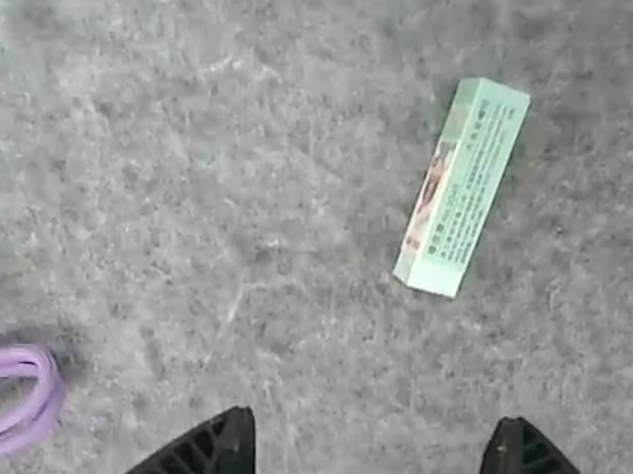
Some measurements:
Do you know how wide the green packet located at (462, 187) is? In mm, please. 21 mm
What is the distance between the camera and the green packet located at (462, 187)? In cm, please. 19.2 cm
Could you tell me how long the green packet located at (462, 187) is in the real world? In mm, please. 60 mm
